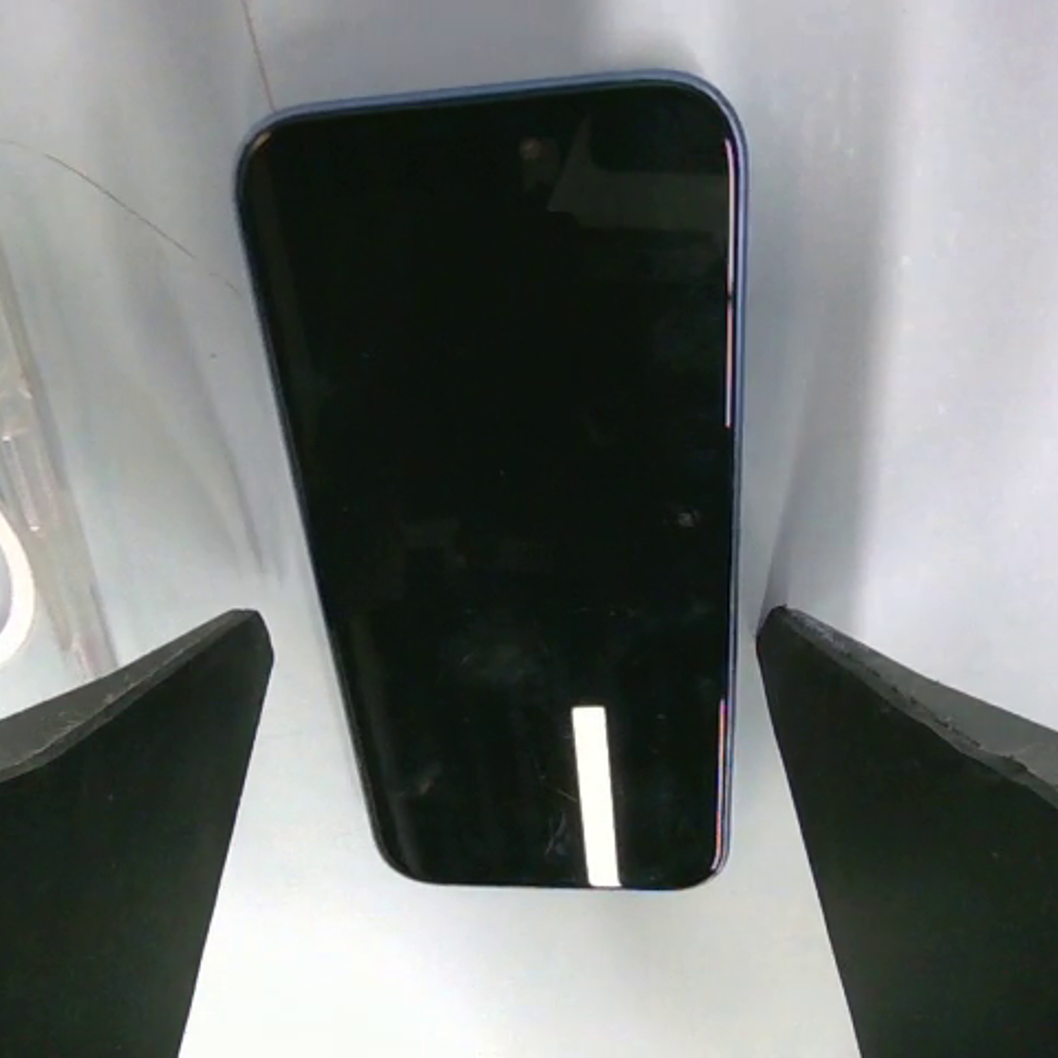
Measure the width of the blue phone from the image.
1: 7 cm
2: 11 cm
1
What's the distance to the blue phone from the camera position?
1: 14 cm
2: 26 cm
1
